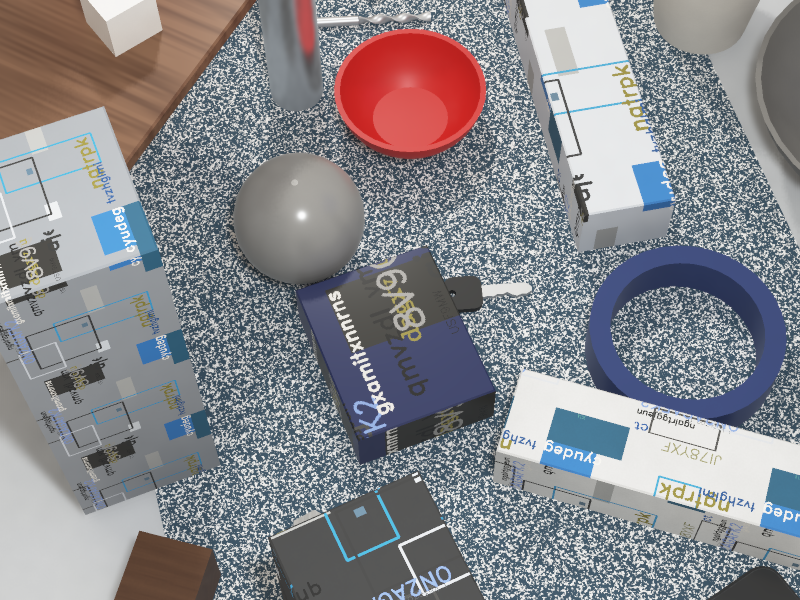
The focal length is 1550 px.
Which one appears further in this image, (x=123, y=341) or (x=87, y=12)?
(x=87, y=12)

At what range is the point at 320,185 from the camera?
760 millimetres

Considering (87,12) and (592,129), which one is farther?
(592,129)

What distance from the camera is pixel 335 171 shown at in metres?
0.772

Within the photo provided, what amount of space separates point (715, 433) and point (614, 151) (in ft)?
0.536

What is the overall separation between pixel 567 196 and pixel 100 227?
30.9cm

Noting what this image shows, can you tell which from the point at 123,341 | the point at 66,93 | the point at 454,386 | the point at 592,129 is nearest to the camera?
the point at 123,341

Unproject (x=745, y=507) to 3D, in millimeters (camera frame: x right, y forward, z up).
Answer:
(157, 704, -94)

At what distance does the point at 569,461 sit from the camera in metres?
0.716

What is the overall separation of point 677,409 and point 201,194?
0.915 feet

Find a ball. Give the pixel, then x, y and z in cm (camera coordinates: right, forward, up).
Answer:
(299,218), at (-4.9, 75.4, 4.0)

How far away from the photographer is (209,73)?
2.866ft

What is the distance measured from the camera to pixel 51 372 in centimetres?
62.2

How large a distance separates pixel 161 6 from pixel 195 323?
17.1cm

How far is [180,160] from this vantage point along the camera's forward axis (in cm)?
84.5

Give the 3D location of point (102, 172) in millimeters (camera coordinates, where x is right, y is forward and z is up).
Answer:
(-114, 593, 49)

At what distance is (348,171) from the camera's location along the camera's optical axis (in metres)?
0.841

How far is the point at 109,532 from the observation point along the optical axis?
2.440ft
